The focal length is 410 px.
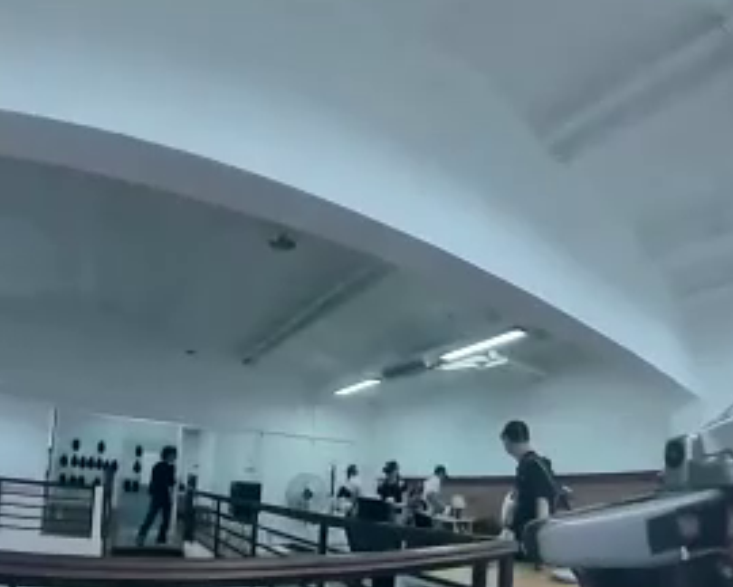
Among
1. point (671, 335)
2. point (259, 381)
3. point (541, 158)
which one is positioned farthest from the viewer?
point (259, 381)

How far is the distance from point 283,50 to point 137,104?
0.744 meters

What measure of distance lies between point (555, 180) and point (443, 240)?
1512 millimetres

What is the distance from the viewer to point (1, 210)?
2943mm

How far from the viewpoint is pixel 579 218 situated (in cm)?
283.6

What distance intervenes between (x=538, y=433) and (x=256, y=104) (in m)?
5.219

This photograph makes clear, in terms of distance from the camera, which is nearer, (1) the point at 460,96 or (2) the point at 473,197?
(2) the point at 473,197

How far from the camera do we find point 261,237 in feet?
12.833

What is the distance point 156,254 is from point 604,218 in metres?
4.015

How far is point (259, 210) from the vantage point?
144.2cm

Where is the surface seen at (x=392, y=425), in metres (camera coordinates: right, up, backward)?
(0.453, -2.090, -6.392)

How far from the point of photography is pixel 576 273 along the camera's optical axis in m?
2.501

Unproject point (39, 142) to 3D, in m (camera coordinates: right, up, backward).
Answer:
(-0.937, 0.514, -1.020)

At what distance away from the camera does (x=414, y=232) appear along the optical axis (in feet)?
5.403

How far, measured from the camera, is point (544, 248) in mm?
2321

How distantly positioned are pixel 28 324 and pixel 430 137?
18.502 ft

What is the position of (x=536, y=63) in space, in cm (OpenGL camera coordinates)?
(106.9, 146.9, -253.5)

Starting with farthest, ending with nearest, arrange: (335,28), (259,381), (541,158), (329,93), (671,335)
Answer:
(259,381), (671,335), (541,158), (335,28), (329,93)

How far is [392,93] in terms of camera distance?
78.02 inches

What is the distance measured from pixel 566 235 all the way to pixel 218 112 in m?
2.146

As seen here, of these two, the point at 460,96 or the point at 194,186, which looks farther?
the point at 460,96

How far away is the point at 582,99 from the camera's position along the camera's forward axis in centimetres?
270.9
